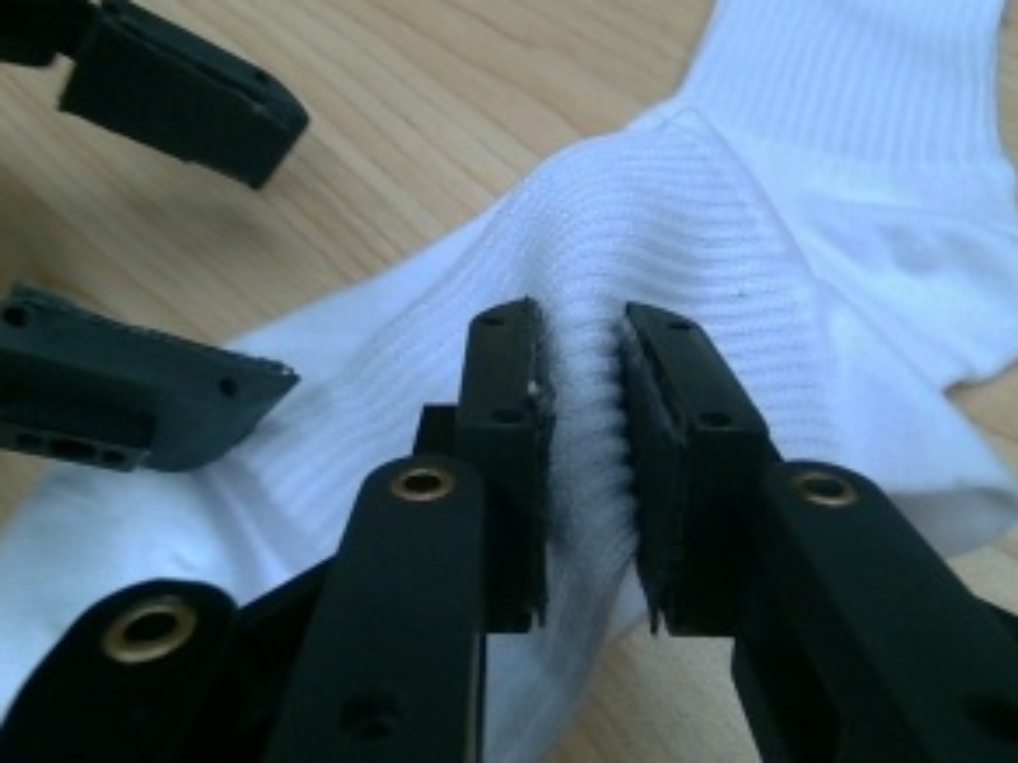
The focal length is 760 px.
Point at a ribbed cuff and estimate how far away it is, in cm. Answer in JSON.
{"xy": [844, 64], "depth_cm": 18.8}
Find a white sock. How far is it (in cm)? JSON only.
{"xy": [645, 222], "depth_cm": 11.0}
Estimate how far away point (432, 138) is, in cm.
18.2
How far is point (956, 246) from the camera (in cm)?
15.1
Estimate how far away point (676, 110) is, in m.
0.18
